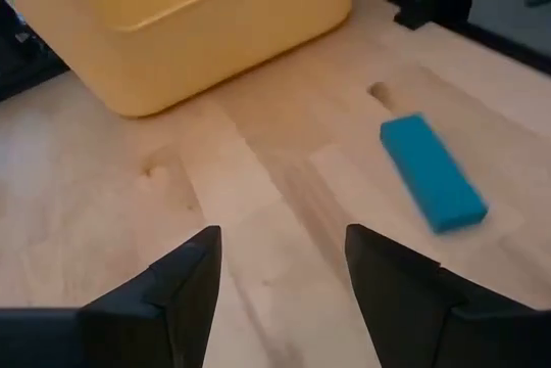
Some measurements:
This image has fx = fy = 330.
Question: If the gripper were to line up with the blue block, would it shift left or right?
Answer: Right.

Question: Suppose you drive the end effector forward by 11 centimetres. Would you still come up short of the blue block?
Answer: No.

